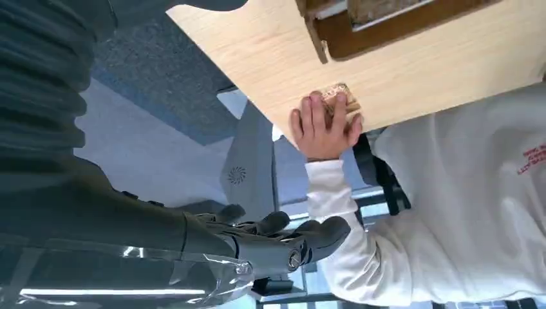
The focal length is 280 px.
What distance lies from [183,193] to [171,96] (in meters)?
1.371

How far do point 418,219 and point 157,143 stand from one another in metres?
1.644

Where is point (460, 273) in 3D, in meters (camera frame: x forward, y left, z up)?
(0.535, -0.362, -0.229)

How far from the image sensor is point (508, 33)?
13.89 inches

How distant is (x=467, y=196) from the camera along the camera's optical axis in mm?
583

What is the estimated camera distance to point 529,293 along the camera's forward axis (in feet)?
1.682

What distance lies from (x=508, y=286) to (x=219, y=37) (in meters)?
0.659

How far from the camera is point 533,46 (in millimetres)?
378

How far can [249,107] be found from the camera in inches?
57.26

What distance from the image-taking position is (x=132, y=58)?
122.0 cm

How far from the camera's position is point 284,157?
87.39 inches

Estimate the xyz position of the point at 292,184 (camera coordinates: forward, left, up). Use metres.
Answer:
(2.738, -0.187, -0.275)

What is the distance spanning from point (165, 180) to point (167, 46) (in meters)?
1.406

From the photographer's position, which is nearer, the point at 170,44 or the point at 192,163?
the point at 170,44

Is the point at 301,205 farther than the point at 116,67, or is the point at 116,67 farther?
the point at 301,205

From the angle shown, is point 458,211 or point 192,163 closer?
point 458,211

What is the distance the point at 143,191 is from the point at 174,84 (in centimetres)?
146.0

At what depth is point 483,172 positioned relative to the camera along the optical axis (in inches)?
23.06

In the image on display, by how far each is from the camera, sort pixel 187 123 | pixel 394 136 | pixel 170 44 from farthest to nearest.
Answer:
1. pixel 187 123
2. pixel 170 44
3. pixel 394 136

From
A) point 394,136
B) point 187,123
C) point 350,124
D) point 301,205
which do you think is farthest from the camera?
point 301,205

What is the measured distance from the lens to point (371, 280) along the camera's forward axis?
1.800ft

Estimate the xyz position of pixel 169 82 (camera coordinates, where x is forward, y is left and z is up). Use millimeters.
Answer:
(1361, 512, 362)

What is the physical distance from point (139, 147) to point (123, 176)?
497 millimetres
